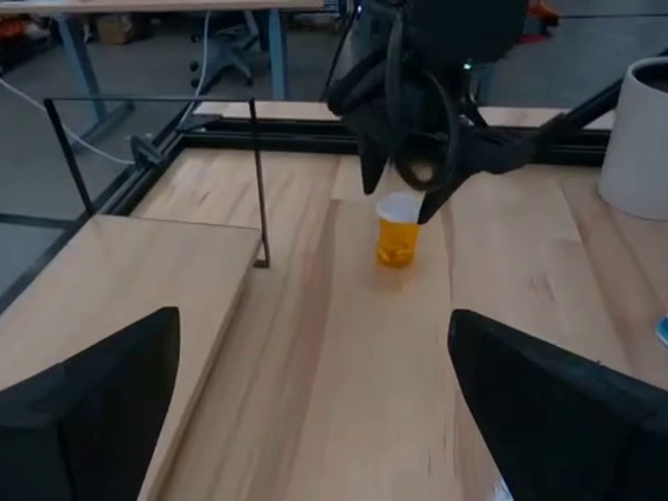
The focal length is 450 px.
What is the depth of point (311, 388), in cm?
36.6
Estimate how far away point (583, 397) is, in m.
0.067
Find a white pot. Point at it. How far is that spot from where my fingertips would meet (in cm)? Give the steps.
Where the fingertips would meet: at (324, 333), depth: about 11.0 cm
White pot: at (664, 159), depth: about 45.8 cm
Ahead = object depth - fingertip depth = 45.8 - 11.0 = 34.8 cm
Right of the fingertips: about 38.3 cm
Down from the fingertips: about -11.7 cm
Total distance = sqrt(ahead^2 + right^2 + down^2) = sqrt(34.8^2 + 38.3^2 + (-11.7)^2) = 53.1 cm
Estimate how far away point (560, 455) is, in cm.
7.2
